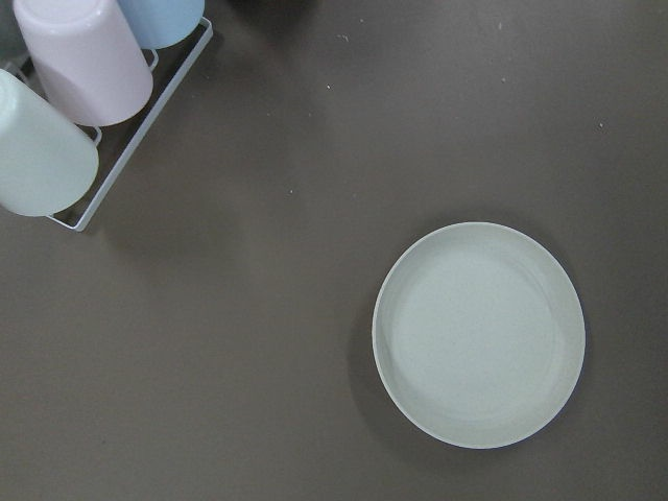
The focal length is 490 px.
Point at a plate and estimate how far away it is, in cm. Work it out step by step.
Pixel: (478, 328)
Edges: (479, 222), (479, 448)
Apparent size = 448 - 222 = 226 px
Real size ≈ 20.3 cm
Depth = focal length · real size / apparent size = 490 · 20.3 / 226 = 44.0 cm
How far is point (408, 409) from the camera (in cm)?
42.6
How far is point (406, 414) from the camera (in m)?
0.418
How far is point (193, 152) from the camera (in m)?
0.443
